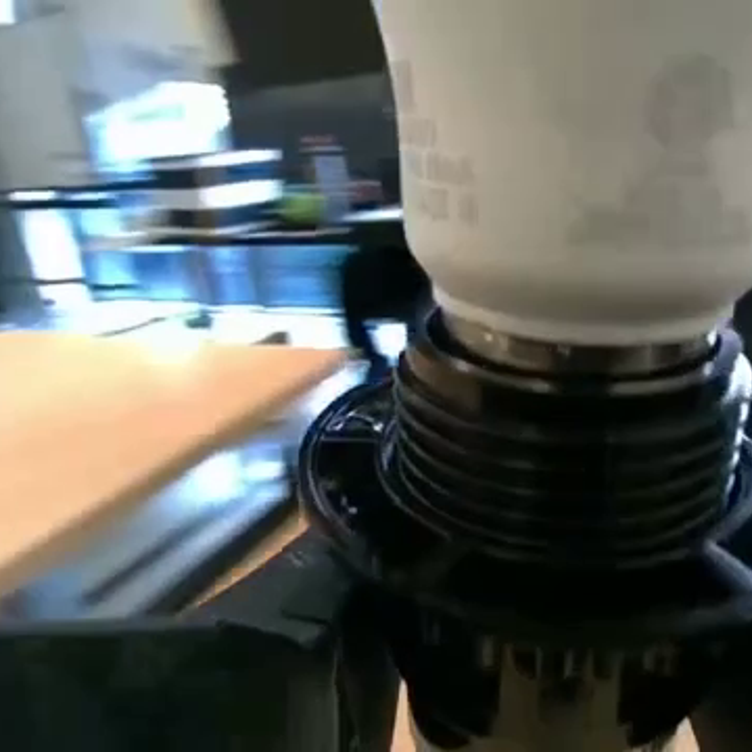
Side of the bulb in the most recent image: right.
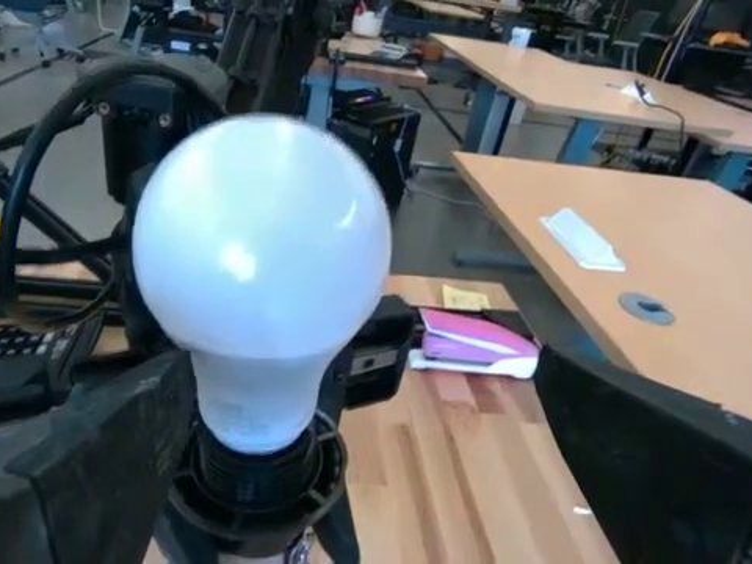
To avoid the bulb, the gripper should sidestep right.
